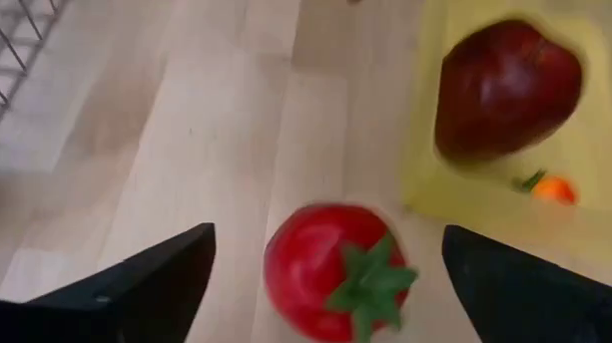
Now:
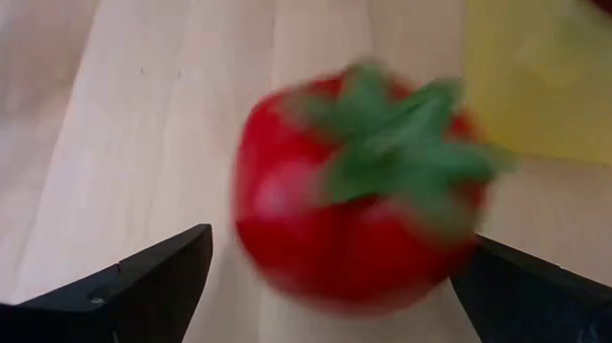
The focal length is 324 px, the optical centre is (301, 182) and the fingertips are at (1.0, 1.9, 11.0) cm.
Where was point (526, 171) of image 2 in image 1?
[423, 219]
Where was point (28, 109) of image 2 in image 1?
[109, 149]
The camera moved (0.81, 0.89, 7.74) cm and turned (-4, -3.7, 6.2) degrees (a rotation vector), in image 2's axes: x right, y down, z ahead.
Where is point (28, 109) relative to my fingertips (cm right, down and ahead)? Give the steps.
Same point in image 1: (109, 149)
Lens distortion: small
With the camera's turn undone = (109, 149) rotated by (4, 3.7, -6.2) degrees = (131, 147)
Parallax in x = 131 - 28 = 103 px
Pixels from centre = 131 - 301 = -170 px
Depth = (focal length * move right - pixels from centre * move ahead) / parallax = (324 * 0.81 - (-170) * 7.74) / 103 = (262.44 - (-1315.8)) / 103 = 1578.24 / 103 = 15.3 cm
Right of the camera: about -13.1 cm
Down from the camera: about -3.5 cm
From the fingertips = (right, down, depth) - fingertips = (-13.1, -3.5, 15.3) - (1.0, 1.9, 11.0) = (-14.1, -5.4, 4.3) cm
If I closed now, would that point be between the fingertips? no
